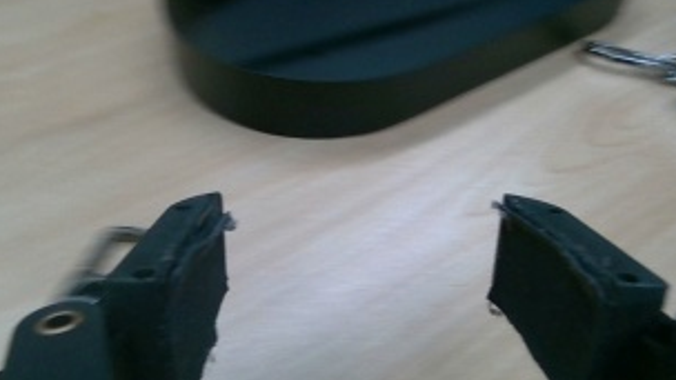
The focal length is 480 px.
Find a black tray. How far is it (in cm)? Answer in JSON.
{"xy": [343, 27], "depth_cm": 26.9}
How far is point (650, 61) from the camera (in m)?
0.25
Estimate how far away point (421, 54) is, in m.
0.25
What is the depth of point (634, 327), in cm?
6.9
